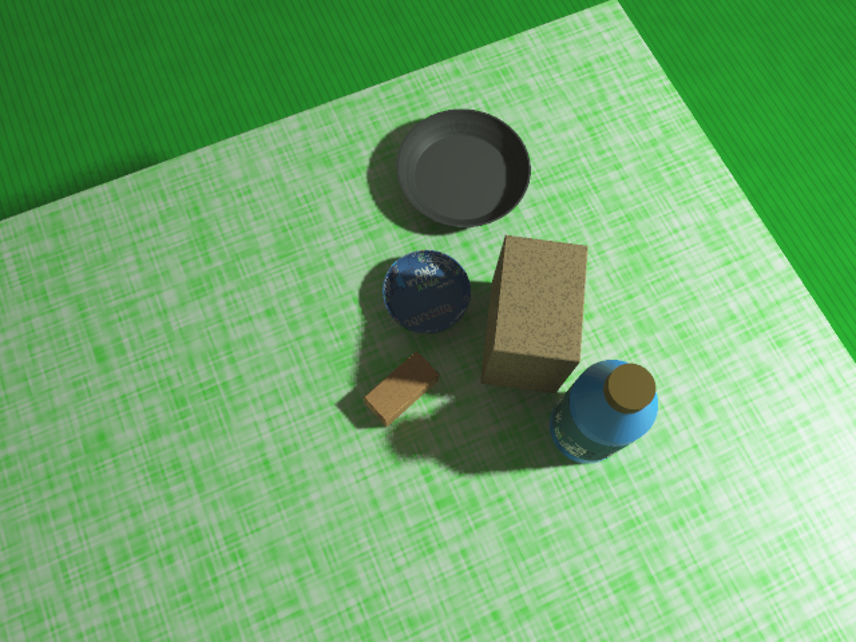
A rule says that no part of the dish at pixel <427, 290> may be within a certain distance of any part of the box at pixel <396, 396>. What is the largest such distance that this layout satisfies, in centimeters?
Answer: 1.7
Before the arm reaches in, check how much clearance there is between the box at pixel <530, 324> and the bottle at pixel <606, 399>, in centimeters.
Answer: 0.6
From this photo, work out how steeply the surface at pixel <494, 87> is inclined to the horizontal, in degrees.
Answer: 0
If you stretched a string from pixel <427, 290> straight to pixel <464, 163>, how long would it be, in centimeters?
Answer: 12.4
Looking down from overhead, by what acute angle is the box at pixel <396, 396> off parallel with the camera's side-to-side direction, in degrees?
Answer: 43
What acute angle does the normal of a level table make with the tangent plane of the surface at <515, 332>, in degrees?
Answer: 90
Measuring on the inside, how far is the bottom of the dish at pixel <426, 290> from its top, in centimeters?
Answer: 1.4
